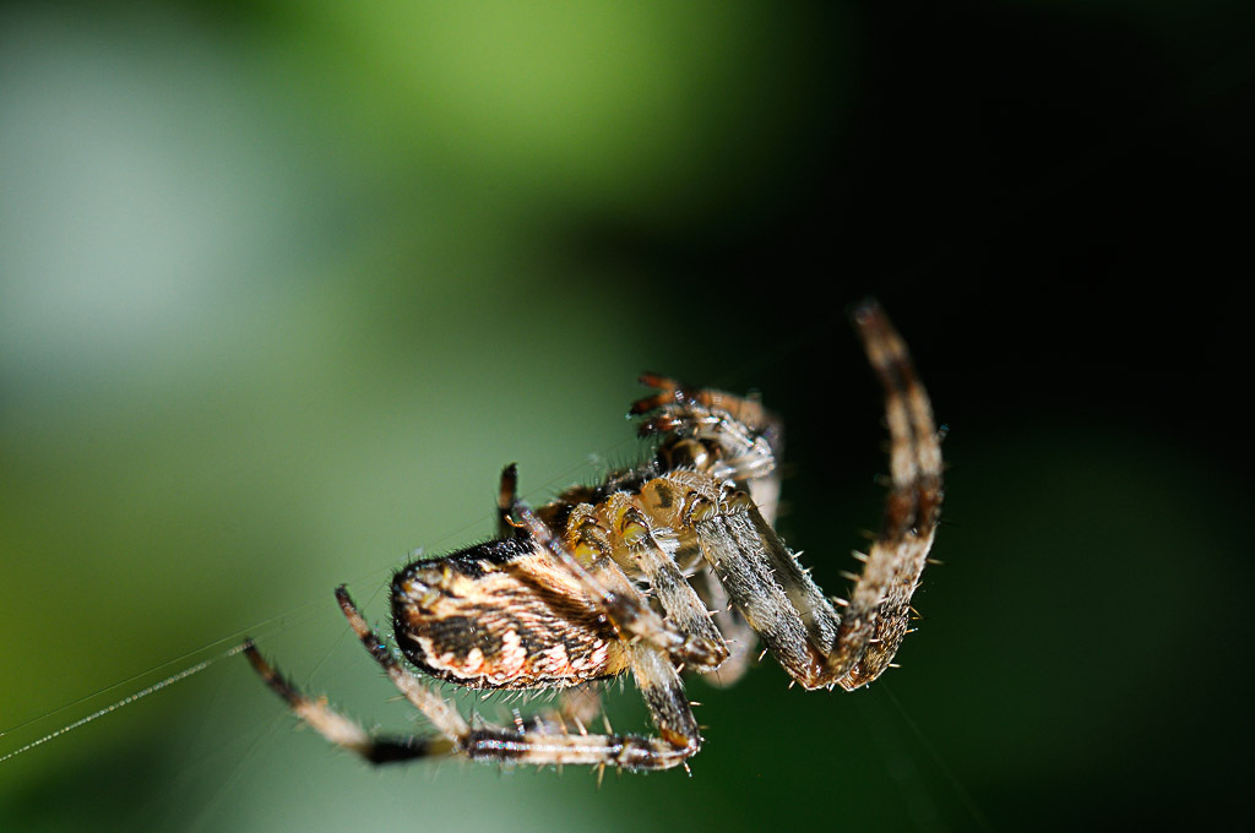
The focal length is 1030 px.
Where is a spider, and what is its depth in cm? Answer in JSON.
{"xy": [646, 587], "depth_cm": 3.6}
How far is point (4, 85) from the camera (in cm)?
3.9
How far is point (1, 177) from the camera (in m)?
0.04
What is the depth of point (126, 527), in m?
0.04
